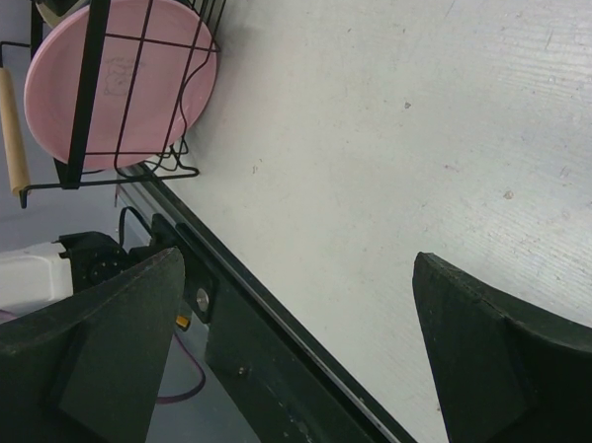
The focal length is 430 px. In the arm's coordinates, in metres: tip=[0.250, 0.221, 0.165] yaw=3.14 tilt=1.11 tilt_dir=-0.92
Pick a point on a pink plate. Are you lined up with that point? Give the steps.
Pink plate: pixel (51, 83)
Spot straight below the gripper: (510, 222)
Gap right in the picture ~ -0.311 m
Gap up in the picture ~ 0.105 m
Picture right, in the arm's axes = (cos(yaw), sin(yaw)) = (cos(3.14), sin(3.14)) = (-1.000, 0.002)
Picture up, in the arm's axes = (-sin(yaw), cos(yaw)) = (-0.002, -1.000)
Move = gap right * picture right + gap up * picture up = -0.311 * (-1.000, 0.002) + 0.105 * (-0.002, -1.000) = (0.311, -0.106) m
New position = tip + move = (0.250, 0.221) + (0.311, -0.106) = (0.561, 0.115) m
Distance to move = sqrt(0.311**2 + (-0.106)**2) = 0.329 m
Lined up (within 0.02 m)? 0.329 >= 0.02, so no
